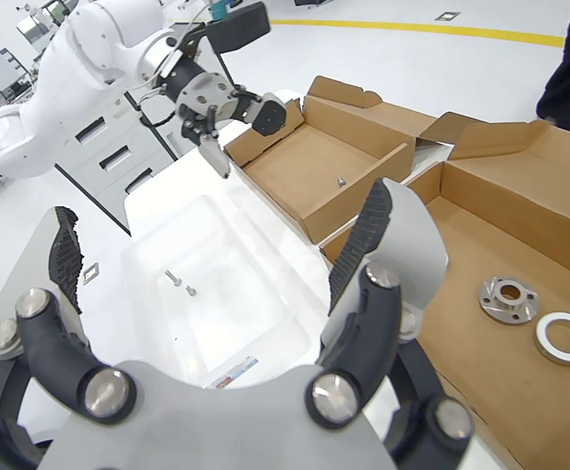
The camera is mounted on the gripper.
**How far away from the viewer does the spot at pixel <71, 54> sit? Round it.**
0.3 m.

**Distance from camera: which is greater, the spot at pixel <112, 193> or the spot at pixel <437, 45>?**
The spot at pixel <437, 45>.

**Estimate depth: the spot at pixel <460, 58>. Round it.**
1.8 m.

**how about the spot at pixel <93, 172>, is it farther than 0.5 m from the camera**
Yep.

